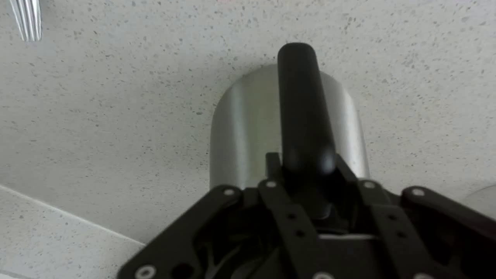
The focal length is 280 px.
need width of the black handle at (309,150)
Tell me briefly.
Best guess: 0.027 meters.
